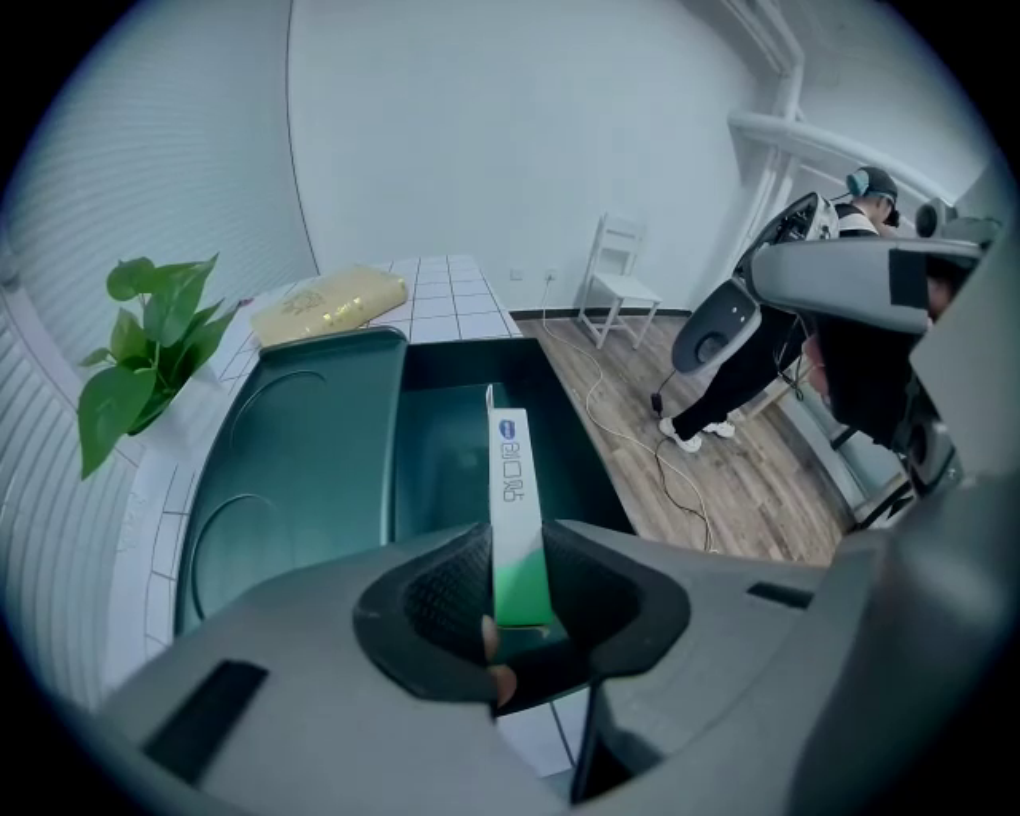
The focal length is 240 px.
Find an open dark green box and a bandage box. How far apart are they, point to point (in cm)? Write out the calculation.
Open dark green box: at (459, 464), depth ≈ 19.5 cm
Bandage box: at (513, 507), depth ≈ 10.4 cm
Difference in the image plane ≈ 4.5 cm
Depth difference = 19.5 - 10.4 = 9.1 cm
Straight-line distance = √(difference in the image plane² + depth difference²) = √(4.5² + 9.1²) = 10.2 cm
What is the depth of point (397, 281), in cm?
33.2
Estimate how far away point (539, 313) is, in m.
1.934
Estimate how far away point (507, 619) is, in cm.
7.7
